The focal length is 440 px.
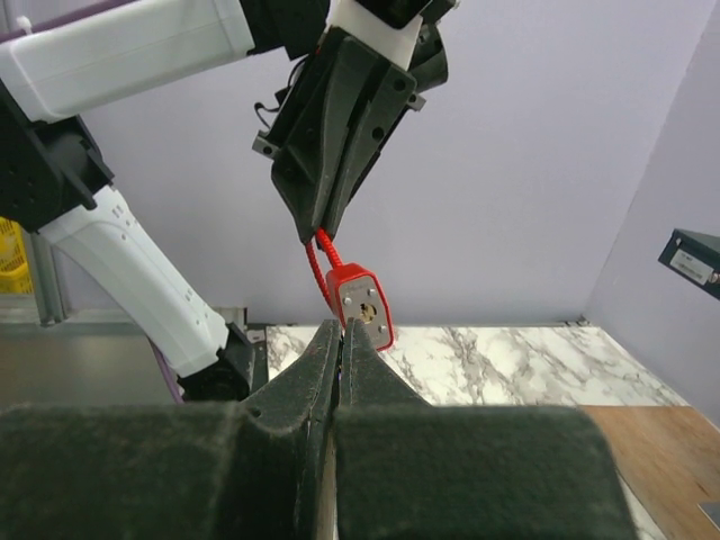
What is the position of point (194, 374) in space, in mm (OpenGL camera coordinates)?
(-176, -106, -457)

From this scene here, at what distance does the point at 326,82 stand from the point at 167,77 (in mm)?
143

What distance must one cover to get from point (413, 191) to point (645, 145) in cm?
46.4

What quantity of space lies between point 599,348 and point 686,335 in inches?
5.86

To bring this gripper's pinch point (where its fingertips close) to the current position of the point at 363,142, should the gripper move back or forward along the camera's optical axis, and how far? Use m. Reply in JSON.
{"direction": "forward", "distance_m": 0.115}

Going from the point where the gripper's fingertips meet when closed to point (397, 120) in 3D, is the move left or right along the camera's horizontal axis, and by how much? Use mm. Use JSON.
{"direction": "right", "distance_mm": 28}

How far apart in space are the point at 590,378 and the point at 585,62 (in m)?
0.542

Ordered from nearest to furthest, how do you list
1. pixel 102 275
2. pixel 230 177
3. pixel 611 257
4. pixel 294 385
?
1. pixel 294 385
2. pixel 102 275
3. pixel 230 177
4. pixel 611 257

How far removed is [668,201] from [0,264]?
2.091 meters

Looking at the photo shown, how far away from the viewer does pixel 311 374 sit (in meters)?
0.096

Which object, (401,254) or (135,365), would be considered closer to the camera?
(135,365)

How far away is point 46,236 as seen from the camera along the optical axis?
366mm

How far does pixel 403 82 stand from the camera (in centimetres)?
26.8

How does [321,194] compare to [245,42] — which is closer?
[321,194]

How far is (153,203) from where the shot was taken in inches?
26.82

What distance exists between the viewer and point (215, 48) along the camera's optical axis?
314mm

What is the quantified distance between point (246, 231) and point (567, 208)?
610 mm

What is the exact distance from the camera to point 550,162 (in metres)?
0.803

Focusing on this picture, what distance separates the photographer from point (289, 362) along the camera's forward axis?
27.48 inches

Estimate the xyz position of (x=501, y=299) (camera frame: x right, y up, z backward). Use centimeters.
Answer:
(29.2, -5.8, -93.3)

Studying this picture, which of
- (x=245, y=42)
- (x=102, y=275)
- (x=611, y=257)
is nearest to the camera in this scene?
(x=245, y=42)

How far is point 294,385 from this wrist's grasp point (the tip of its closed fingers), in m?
0.060

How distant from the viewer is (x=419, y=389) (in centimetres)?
68.7

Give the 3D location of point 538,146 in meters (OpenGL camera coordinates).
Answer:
(0.312, 0.224, -0.782)

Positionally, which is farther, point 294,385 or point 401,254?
point 401,254

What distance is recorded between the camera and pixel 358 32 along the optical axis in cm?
25.3

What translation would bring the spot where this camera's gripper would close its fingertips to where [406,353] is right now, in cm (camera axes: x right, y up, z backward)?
(8.1, -12.1, -61.6)
